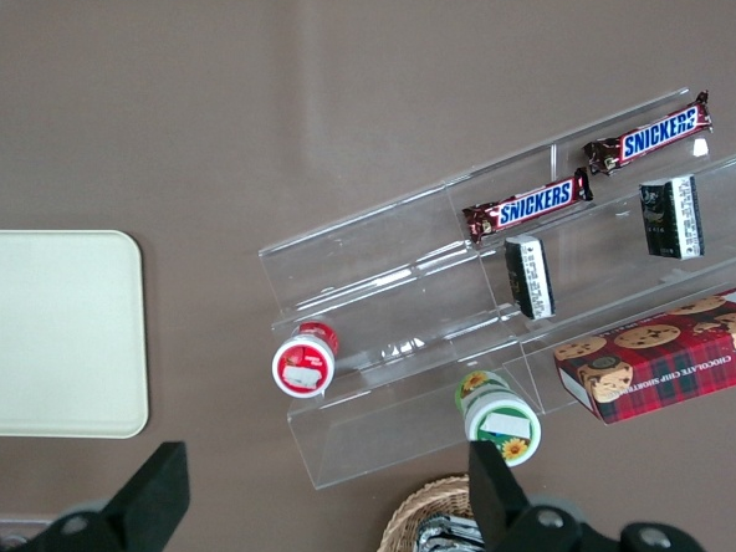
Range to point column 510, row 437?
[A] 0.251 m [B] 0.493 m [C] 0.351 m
C
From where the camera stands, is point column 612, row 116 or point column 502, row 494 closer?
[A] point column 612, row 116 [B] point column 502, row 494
B
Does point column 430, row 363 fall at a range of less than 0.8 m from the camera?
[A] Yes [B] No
A
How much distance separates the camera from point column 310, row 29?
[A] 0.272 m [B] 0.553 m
B
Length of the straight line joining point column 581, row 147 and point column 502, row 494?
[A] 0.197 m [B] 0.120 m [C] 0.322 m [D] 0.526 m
D
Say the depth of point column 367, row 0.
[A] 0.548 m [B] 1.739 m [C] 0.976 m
A
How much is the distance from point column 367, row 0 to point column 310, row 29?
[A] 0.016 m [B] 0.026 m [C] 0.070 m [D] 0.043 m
C
